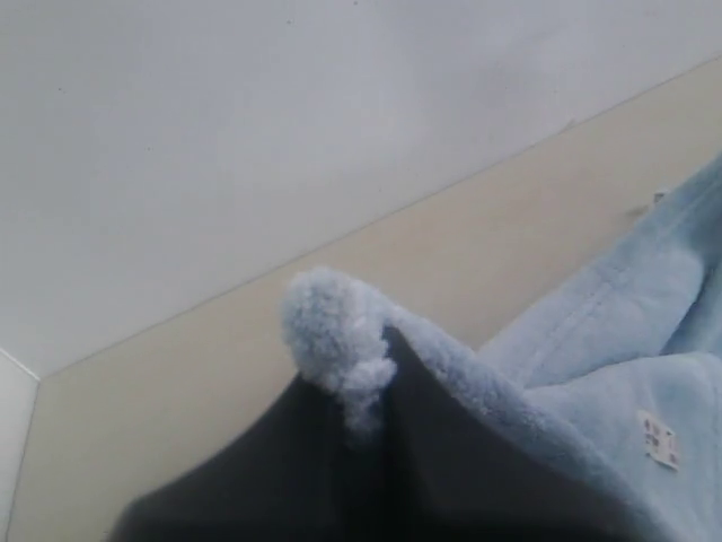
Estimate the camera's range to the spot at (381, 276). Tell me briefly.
The distance between the lens and the spot at (381, 276) is 27.1 in.
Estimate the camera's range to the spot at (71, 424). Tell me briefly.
The distance between the lens and the spot at (71, 424) is 27.7 in.
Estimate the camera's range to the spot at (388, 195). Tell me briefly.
The distance between the lens and the spot at (388, 195) is 29.7 in.
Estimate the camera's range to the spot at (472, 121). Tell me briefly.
The distance between the lens and the spot at (472, 121) is 28.3 in.
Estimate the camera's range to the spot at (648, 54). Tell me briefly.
The distance between the lens and the spot at (648, 54) is 28.6 in.
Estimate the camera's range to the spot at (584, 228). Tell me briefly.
The distance between the lens and the spot at (584, 228) is 24.6 in.
